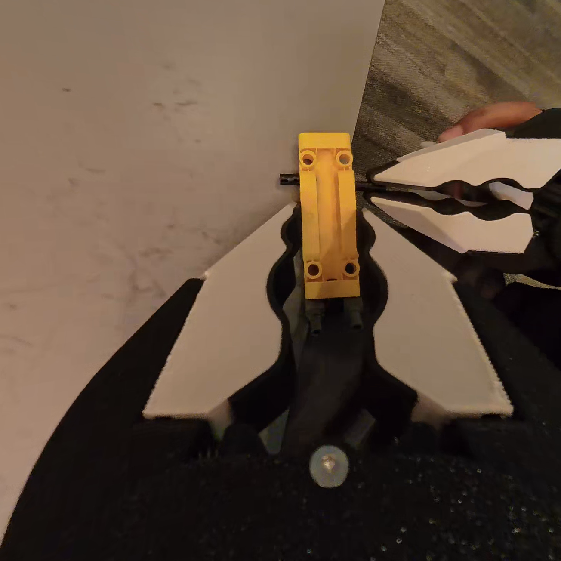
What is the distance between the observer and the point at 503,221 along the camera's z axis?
0.532 feet

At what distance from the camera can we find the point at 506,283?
1.106 feet

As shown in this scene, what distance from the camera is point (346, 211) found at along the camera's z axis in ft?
0.473

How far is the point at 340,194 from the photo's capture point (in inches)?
5.66

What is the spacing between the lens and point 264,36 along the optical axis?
0.503 ft

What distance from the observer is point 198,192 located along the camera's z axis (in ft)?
0.461

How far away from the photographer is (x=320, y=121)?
160 millimetres

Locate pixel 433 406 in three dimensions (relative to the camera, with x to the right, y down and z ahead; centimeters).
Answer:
(2.9, 2.3, 6.3)

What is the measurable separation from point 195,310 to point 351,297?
3.04 inches

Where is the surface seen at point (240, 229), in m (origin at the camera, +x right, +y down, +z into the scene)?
(-0.015, -0.022, 0.145)

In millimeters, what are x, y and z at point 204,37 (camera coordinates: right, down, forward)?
(-32, -105, 144)

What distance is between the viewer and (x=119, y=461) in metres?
0.064

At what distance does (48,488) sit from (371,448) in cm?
15.0

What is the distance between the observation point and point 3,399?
0.393 ft
